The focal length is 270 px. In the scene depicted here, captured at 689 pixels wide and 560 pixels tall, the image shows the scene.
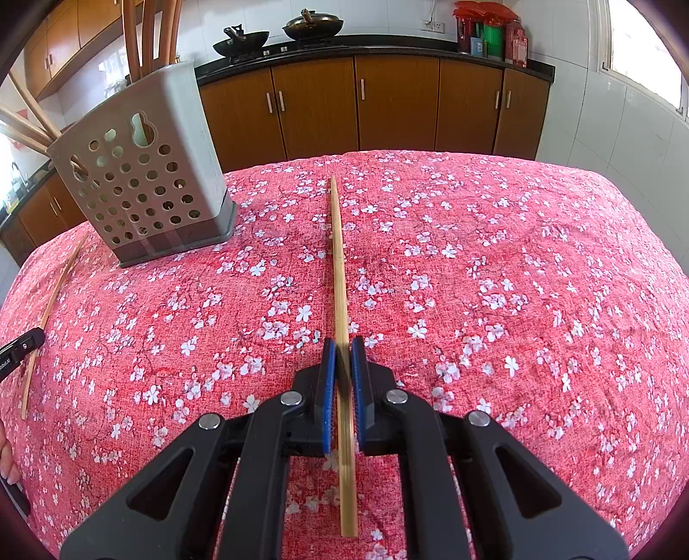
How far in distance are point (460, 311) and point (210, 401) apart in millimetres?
142

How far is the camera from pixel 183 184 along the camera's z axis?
0.154 metres

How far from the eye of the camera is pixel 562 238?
0.176 meters

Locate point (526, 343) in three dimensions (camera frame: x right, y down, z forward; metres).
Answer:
(0.100, 0.035, 0.119)

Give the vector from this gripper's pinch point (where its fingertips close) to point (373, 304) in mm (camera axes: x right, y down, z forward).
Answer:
(15, -23, 18)

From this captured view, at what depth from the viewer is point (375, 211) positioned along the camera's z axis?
204 millimetres

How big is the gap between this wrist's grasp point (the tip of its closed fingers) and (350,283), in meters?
0.045

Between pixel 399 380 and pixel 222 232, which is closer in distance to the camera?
pixel 399 380

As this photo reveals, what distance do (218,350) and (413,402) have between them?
0.109 metres

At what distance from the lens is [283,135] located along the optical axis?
3.773 feet

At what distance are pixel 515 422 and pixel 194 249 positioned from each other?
244 millimetres

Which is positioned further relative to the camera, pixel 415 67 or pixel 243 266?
pixel 415 67

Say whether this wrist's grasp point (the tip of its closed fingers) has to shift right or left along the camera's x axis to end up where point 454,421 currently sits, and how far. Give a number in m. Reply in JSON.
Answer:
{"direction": "right", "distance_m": 0.032}

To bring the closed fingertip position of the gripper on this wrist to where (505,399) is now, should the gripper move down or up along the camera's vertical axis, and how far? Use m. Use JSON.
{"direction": "down", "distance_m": 0.021}

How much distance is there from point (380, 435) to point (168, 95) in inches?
7.47

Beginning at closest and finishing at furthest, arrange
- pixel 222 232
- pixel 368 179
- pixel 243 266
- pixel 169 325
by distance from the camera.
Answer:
1. pixel 169 325
2. pixel 243 266
3. pixel 222 232
4. pixel 368 179

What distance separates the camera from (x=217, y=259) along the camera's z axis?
179 mm

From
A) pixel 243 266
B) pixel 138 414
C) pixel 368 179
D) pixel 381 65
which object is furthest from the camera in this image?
pixel 381 65

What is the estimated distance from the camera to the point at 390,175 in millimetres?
243

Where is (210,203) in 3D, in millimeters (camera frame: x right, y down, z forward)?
(-98, -56, 173)

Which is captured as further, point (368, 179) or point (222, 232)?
point (368, 179)

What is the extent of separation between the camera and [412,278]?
0.514 feet

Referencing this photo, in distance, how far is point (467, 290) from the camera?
0.148 m

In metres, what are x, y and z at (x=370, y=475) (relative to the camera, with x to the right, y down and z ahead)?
(0.011, 0.081, 0.089)

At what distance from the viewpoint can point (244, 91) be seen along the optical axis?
0.938m

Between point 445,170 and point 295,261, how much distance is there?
0.627 ft

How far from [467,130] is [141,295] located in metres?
1.529
